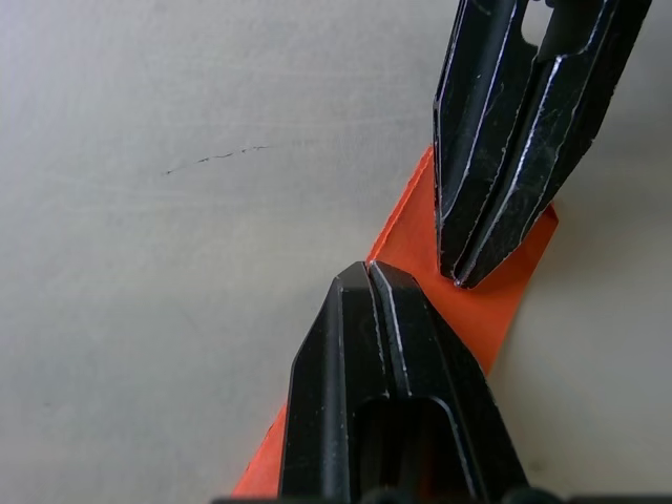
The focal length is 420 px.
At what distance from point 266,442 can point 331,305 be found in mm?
34

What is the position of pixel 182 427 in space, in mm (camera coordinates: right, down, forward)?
(-34, 39, 90)

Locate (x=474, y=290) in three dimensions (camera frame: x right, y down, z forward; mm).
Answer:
(34, 10, 101)

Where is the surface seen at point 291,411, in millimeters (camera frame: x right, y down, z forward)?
(-7, 23, 60)

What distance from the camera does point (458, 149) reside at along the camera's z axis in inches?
3.40

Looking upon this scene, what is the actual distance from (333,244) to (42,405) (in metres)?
0.077

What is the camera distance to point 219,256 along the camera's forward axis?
10.7 centimetres

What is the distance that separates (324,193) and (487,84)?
50mm

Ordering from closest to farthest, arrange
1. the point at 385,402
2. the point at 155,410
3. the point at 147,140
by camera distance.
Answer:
1. the point at 385,402
2. the point at 155,410
3. the point at 147,140

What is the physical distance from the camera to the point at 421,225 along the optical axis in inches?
4.30

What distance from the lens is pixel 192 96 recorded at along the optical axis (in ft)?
0.428

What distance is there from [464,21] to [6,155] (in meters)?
0.133

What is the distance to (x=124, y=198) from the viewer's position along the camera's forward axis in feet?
0.379

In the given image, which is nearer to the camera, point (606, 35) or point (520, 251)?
point (606, 35)

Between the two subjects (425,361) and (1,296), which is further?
(1,296)

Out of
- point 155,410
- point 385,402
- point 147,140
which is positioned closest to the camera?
point 385,402

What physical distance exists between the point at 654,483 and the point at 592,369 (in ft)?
0.077

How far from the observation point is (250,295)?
10.2 cm

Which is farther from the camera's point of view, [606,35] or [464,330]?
[464,330]

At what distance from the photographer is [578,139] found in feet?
0.263

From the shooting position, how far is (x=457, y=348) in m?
0.069

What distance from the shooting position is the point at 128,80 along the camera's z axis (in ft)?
0.439

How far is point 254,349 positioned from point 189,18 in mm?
118
